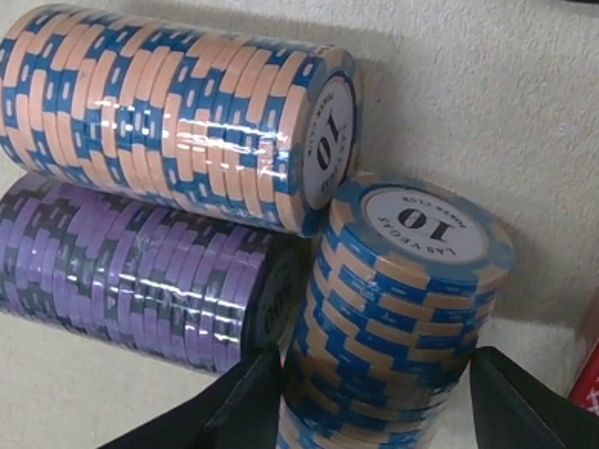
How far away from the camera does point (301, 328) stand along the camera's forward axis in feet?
0.466

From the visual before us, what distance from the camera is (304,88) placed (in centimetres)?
12.2

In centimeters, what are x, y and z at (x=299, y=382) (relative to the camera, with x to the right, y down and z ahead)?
(0.0, 3.3, 14.1)

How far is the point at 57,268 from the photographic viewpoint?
15.8 centimetres

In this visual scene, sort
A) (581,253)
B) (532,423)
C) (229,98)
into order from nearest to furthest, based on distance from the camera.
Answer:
(532,423), (229,98), (581,253)

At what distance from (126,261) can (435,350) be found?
0.070 metres

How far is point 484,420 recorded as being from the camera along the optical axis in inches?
4.65

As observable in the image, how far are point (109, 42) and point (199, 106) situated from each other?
0.026 meters

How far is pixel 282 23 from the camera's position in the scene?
0.153 meters

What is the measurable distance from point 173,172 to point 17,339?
5.13 inches

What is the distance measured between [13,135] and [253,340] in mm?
66

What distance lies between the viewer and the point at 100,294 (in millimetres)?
155

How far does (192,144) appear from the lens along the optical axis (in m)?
0.129

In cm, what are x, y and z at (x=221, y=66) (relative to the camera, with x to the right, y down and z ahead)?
(-1.5, -3.0, 12.9)

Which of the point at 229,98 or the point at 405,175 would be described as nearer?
the point at 229,98

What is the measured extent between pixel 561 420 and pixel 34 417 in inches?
8.12

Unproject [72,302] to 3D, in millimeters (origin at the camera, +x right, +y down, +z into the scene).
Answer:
(-50, 17, 158)

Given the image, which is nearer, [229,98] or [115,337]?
[229,98]

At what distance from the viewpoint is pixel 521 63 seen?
13.5 centimetres

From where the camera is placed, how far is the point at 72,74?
0.137 meters

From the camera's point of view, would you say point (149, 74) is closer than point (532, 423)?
No

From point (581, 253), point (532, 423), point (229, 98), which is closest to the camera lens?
point (532, 423)
